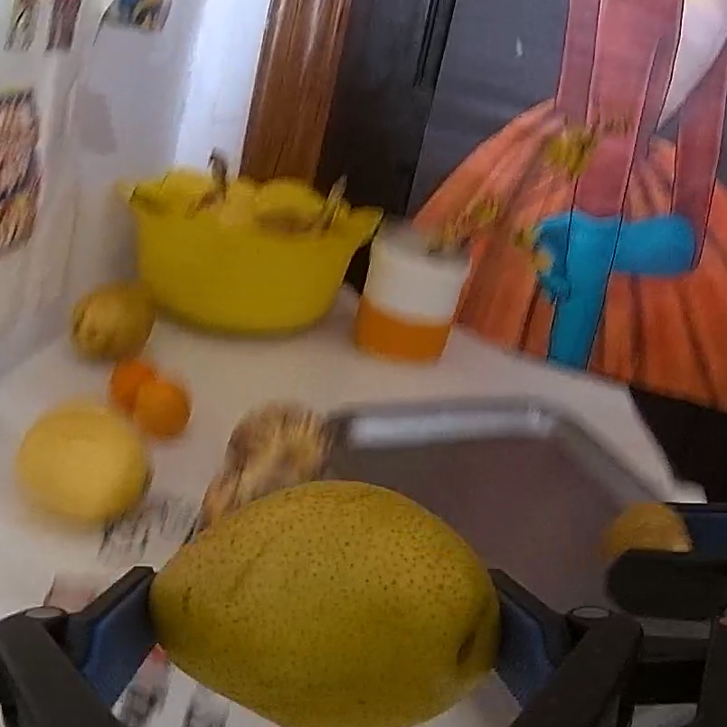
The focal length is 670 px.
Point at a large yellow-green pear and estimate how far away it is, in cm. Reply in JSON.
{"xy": [325, 610], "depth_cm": 11.2}
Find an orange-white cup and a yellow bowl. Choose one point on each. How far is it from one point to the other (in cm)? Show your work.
Orange-white cup: at (411, 303), depth ≈ 51.0 cm
Yellow bowl: at (244, 271), depth ≈ 46.6 cm
Gap in the image plane ≈ 12.6 cm
Depth gap = 51.0 - 46.6 = 4.4 cm
Distance = sqrt(gap in the image plane^2 + depth gap^2) = sqrt(12.6^2 + 4.4^2) = 13.3 cm
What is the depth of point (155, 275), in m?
0.50
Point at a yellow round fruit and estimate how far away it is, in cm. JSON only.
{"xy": [81, 461], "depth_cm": 27.7}
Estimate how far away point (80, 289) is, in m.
0.48
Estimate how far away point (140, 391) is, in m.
0.37
